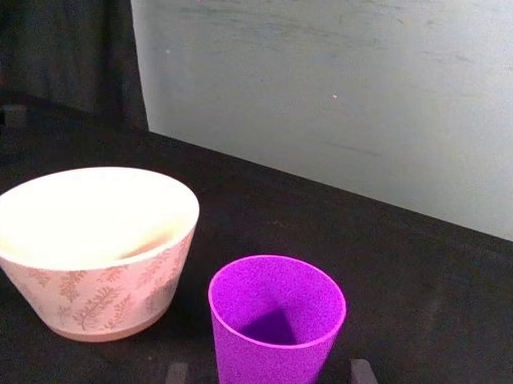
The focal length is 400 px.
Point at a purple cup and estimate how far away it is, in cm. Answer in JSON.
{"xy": [279, 311], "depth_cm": 22.3}
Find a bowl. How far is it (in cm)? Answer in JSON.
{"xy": [92, 242], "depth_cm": 32.0}
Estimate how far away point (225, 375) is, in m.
0.193
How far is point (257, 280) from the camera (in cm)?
21.5
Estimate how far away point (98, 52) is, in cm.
83.7
